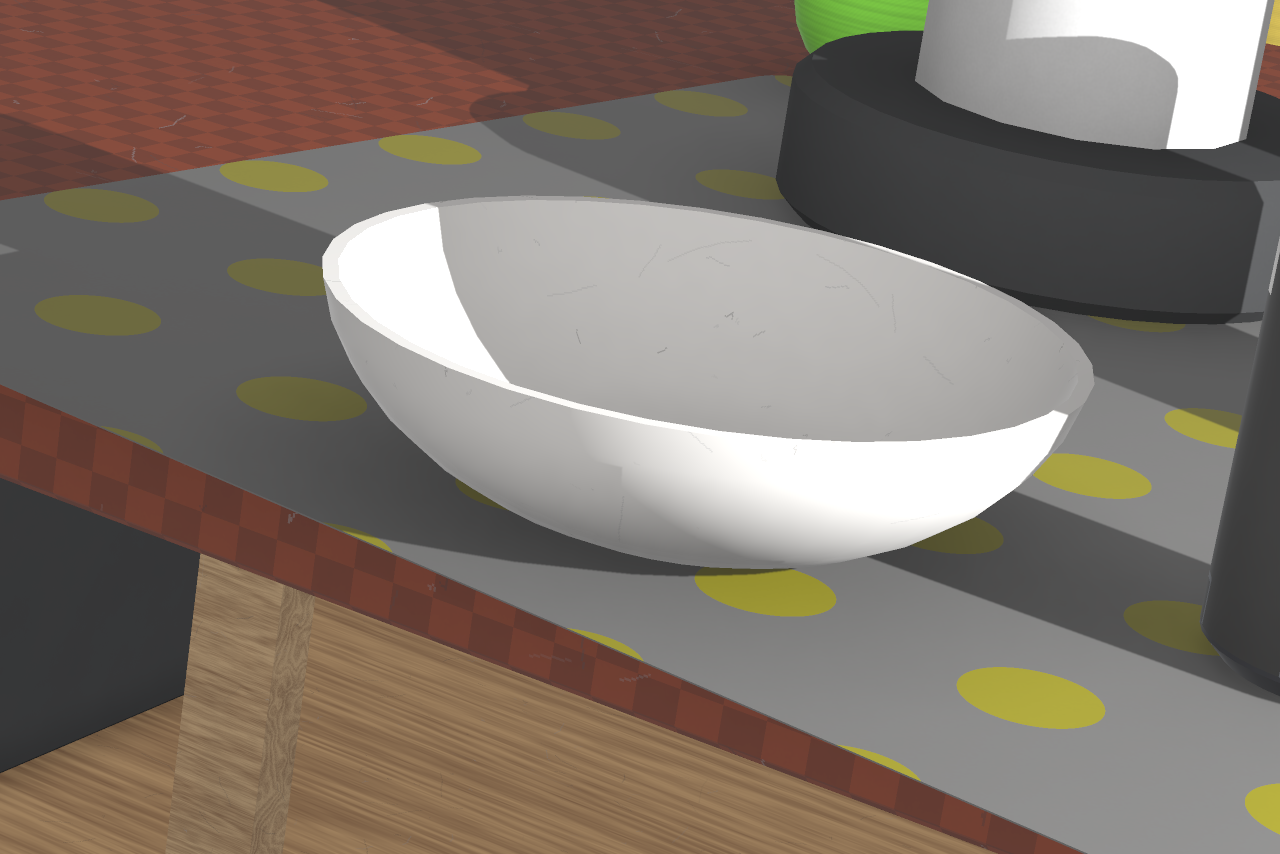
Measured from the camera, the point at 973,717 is 62.4 cm away.
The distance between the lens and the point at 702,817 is 252.1 cm.
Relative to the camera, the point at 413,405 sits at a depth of 64.9 cm.
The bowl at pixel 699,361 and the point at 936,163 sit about 13.8 cm from each other.
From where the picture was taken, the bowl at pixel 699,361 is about 74.7 cm away.
